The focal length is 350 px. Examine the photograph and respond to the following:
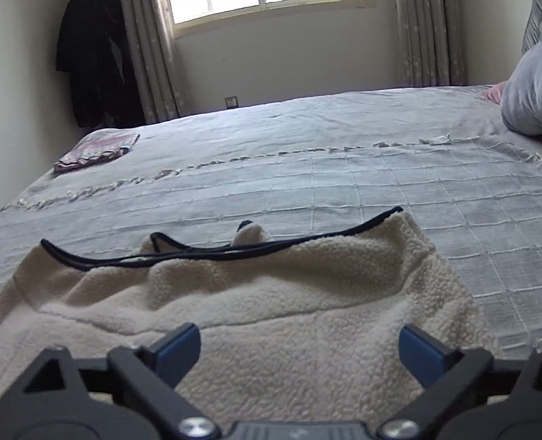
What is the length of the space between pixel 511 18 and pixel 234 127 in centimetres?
157.2

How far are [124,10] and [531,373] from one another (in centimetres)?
249.5

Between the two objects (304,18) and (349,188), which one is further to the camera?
(304,18)

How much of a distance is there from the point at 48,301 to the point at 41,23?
2171 millimetres

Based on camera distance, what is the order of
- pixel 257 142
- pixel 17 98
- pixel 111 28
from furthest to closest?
pixel 111 28
pixel 17 98
pixel 257 142

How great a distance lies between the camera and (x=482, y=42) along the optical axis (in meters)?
1.640

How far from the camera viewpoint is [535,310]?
25.8 centimetres

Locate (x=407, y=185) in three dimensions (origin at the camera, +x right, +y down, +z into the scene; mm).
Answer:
(220, -59, 531)

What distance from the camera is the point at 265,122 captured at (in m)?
1.049

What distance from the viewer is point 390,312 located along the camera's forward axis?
0.842 ft

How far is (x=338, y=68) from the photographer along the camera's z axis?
2.095 metres

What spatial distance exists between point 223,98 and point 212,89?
10.1 centimetres

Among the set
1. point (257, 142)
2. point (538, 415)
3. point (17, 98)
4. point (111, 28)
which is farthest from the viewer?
point (111, 28)

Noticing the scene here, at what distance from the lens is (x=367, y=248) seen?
12.14 inches

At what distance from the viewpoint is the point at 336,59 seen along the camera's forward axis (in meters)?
2.073

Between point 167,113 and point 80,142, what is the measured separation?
0.983 m

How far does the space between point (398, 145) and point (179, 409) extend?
0.717 meters

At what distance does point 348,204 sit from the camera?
19.90 inches

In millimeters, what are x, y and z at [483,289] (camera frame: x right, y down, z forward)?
(217, 69, 303)

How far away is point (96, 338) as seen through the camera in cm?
27.8

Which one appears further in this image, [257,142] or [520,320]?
[257,142]

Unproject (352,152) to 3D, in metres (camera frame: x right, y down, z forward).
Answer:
(0.165, -0.139, 0.688)

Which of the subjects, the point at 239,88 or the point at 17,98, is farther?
the point at 239,88
